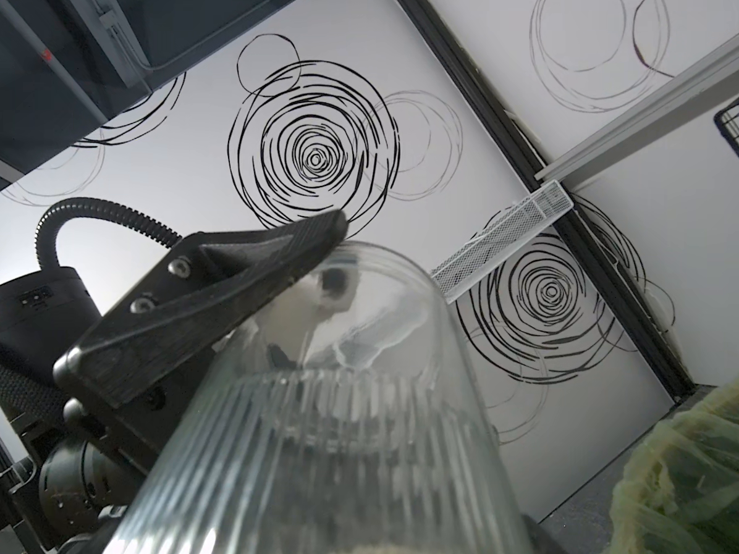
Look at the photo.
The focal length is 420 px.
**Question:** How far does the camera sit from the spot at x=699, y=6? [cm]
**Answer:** ~51.2 cm

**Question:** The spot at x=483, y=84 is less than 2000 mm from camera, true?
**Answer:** Yes

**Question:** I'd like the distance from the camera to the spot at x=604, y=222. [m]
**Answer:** ~0.792 m

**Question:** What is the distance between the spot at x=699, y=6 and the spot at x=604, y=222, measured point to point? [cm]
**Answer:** ~34.0 cm

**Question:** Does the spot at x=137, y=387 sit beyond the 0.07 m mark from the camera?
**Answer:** Yes

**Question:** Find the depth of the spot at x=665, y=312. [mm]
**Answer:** ~792 mm

